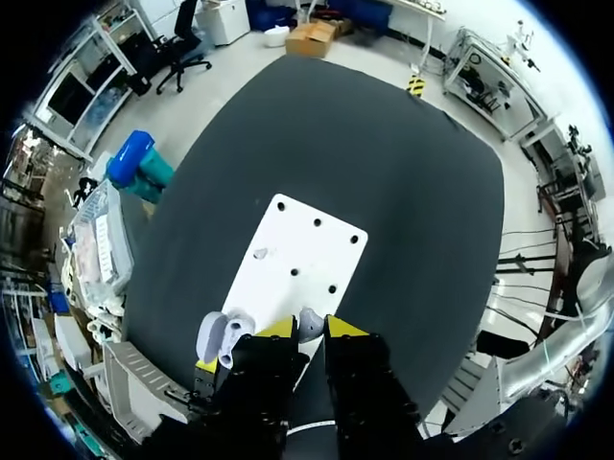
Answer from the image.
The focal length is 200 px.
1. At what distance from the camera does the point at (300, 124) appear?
33.9 centimetres
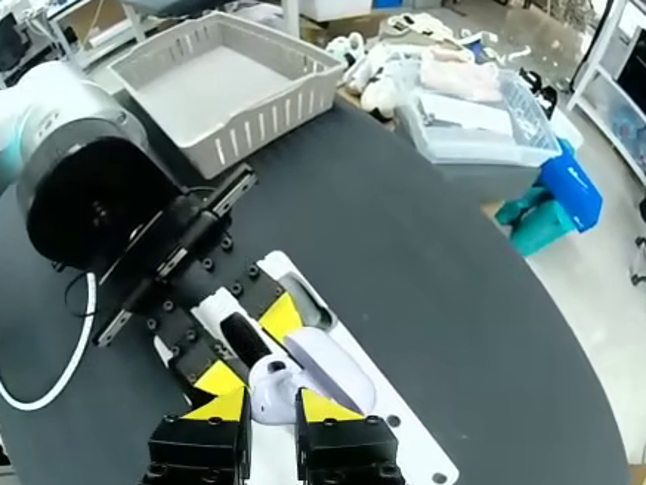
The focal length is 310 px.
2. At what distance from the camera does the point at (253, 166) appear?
37.7 centimetres
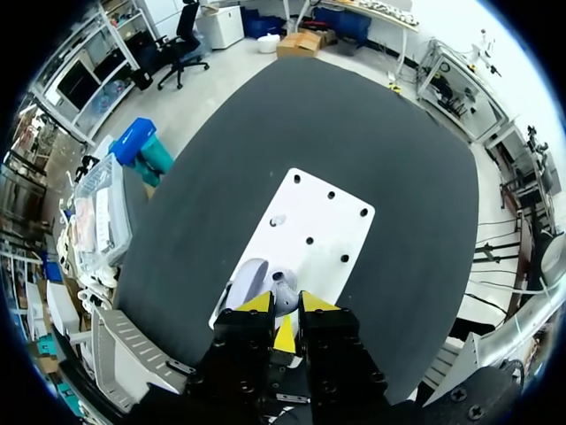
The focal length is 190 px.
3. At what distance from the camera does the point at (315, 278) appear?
26.7 centimetres
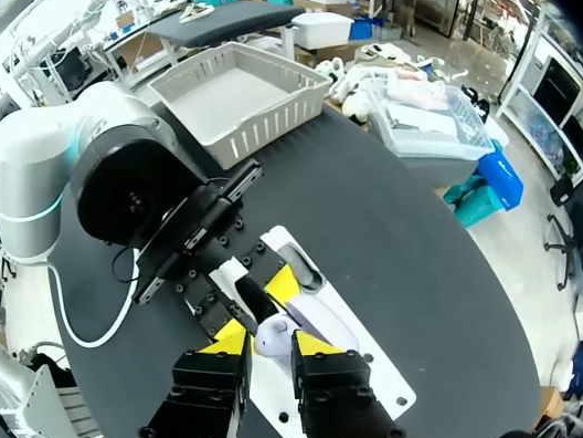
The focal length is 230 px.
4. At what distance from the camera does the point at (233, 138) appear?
31.2 centimetres
